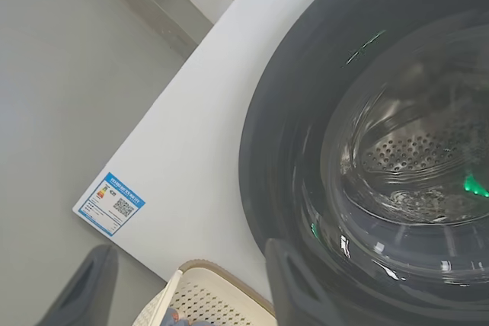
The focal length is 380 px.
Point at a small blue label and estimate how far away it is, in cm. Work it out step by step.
Pixel: (112, 204)
Edges: (93, 191), (127, 220)
Size in pixels = sqrt((127 - 93)**2 + (220 - 191)**2) = 45 px
Actual size ~ 6.4 cm
Distance = focal length * actual size / size in pixels = 380 * 6.4 / 45 = 54.0 cm
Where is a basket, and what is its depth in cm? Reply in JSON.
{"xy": [210, 297], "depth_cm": 56.5}
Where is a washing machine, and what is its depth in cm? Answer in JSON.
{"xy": [436, 68], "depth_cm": 37.5}
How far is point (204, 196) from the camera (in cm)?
48.9
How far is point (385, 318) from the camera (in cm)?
47.2
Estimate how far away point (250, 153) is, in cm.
40.1
